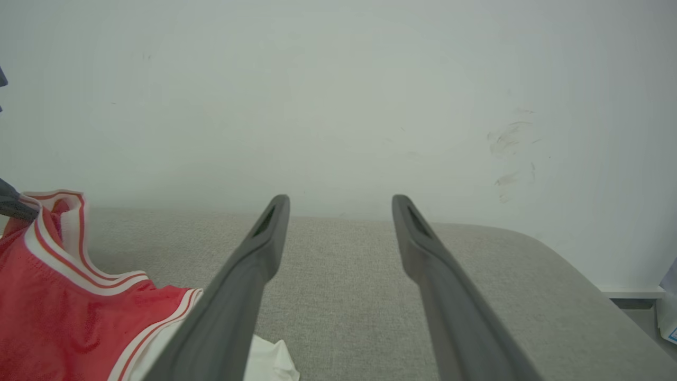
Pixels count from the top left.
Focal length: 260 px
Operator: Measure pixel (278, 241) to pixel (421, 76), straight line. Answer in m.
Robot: About 0.492 m.
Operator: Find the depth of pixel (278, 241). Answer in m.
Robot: About 0.089 m.
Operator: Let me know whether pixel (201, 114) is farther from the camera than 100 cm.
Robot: No.
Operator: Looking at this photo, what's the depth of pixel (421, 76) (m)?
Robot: About 0.484 m.
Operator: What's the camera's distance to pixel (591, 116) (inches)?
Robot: About 19.1 in.
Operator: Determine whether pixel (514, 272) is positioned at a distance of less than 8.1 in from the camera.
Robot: No.
